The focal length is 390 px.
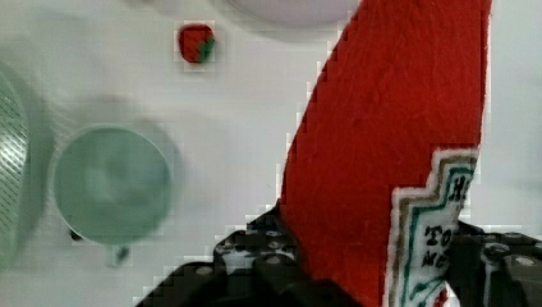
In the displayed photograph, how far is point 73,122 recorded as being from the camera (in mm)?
474

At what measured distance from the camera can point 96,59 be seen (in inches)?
18.78

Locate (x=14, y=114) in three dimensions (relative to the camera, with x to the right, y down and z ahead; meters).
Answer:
(-0.298, -0.040, 0.450)

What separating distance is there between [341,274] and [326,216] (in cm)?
2.0

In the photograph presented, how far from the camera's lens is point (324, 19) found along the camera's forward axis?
18.35 inches

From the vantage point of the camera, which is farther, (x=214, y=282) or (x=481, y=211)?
(x=481, y=211)

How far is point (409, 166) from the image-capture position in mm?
124

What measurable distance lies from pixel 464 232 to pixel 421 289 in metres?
0.025

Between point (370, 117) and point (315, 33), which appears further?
point (315, 33)

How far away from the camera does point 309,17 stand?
1.534 ft

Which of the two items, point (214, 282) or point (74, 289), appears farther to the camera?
point (74, 289)

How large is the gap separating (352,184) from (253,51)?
1.203 ft

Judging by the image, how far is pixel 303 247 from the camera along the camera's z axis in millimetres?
134

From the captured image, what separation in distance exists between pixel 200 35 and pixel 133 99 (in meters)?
0.110

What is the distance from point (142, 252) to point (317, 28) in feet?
1.090

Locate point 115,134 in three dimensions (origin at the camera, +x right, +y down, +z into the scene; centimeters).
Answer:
(-18.9, -1.7, 46.5)

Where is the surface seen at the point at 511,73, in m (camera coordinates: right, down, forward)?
(0.269, -0.087, 0.453)

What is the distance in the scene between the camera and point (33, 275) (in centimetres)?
46.9

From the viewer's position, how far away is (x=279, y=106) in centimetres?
46.2

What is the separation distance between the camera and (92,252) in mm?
464

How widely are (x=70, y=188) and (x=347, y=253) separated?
41.0 centimetres
